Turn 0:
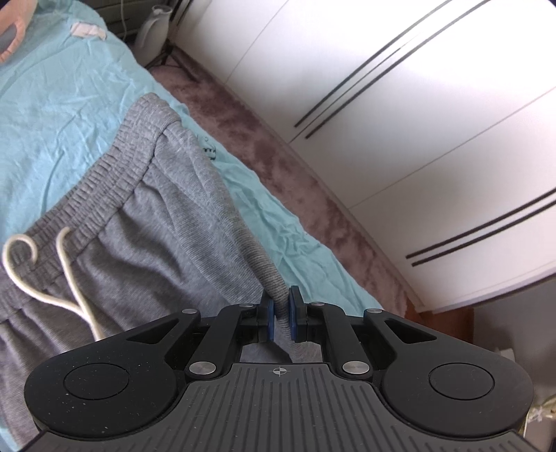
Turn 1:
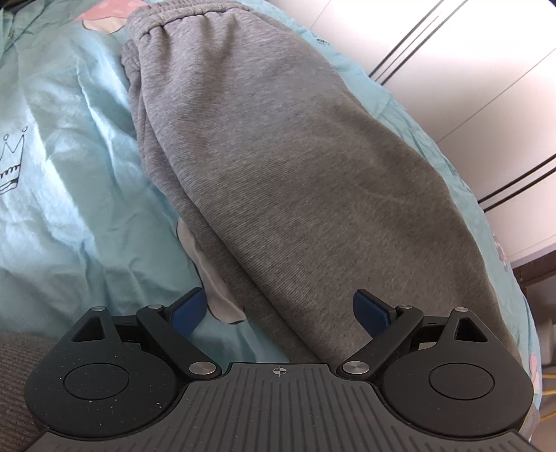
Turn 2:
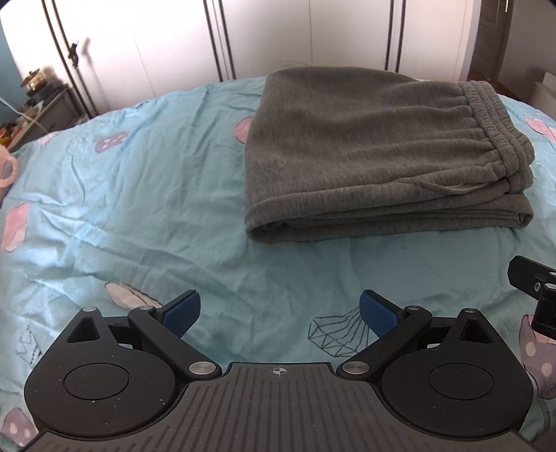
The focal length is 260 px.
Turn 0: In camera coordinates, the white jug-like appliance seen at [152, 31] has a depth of 659 mm.
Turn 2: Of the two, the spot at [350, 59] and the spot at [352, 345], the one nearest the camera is the spot at [352, 345].
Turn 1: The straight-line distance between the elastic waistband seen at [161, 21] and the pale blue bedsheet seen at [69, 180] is 161 mm.
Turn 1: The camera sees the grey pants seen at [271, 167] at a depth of 180 mm.
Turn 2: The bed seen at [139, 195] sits 296 mm from the camera.
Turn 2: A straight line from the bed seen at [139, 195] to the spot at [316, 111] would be 236 mm long.
